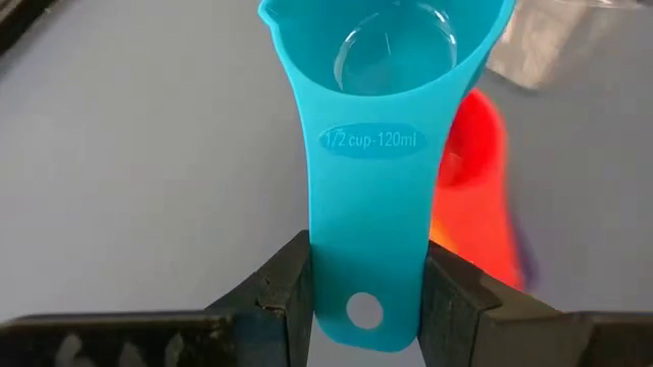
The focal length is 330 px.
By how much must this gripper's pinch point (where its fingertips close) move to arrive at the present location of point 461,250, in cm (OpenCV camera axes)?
(6.3, 1.6, 7.2)

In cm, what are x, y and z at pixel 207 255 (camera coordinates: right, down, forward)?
(-9.2, 5.2, 24.9)

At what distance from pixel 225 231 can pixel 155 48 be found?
0.18 m

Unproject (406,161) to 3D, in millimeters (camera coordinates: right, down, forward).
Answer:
(19, -6, 81)

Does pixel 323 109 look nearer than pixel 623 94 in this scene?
Yes

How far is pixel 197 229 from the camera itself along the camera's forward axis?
0.834 feet

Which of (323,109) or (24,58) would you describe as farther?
(24,58)

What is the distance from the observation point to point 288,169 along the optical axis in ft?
0.84

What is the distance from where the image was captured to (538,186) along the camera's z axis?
246 mm

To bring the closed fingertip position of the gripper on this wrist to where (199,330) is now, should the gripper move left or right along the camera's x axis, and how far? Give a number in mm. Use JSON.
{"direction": "left", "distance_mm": 24}

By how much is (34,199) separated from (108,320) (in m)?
0.31

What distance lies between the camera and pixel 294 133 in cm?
26.4

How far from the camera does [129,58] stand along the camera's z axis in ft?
0.95

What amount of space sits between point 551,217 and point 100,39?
406 millimetres

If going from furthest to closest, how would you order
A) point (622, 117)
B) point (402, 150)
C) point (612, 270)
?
point (622, 117) → point (612, 270) → point (402, 150)

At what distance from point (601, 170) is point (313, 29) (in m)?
0.26

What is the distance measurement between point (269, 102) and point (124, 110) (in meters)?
0.12

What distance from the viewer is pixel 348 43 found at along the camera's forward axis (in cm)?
11.6

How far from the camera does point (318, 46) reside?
109 mm

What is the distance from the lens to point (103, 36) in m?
0.30

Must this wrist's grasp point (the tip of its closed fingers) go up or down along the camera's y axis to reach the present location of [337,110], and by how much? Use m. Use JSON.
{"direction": "up", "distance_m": 0.038}

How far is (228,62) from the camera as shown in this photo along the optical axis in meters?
0.29

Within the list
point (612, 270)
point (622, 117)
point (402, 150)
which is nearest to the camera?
point (402, 150)

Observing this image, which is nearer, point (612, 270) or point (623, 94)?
point (612, 270)

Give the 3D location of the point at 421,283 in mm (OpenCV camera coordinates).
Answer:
(24, 25, 85)

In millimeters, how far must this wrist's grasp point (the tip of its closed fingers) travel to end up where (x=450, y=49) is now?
72

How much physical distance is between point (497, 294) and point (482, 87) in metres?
0.25
